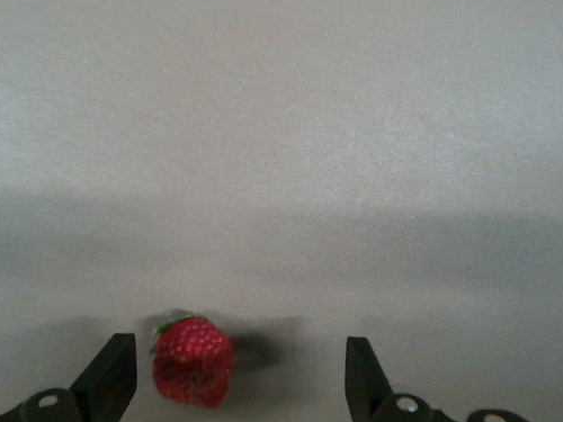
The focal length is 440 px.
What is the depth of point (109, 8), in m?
0.168
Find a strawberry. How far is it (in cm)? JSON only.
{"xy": [193, 364], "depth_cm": 16.1}
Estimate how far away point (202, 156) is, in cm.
17.4
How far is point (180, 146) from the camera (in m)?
0.173
